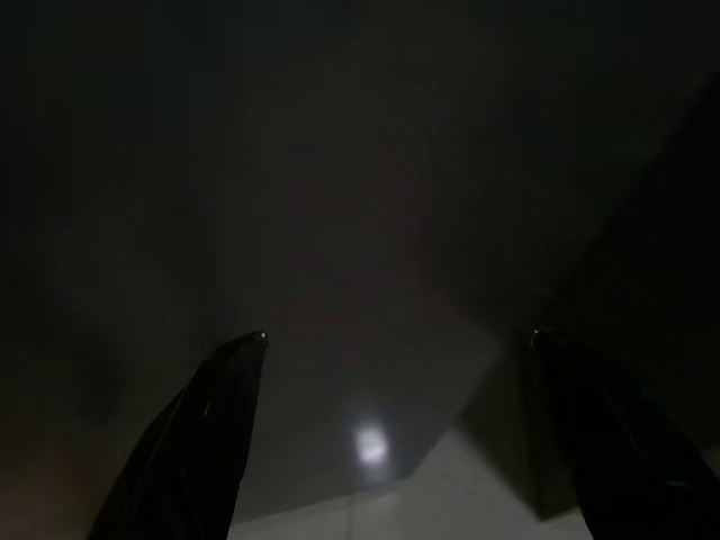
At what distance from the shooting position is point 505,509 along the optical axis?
2.606 feet

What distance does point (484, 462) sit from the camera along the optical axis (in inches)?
32.74

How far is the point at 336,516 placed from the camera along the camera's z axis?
79.3 cm

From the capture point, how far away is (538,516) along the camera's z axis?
79.1 cm
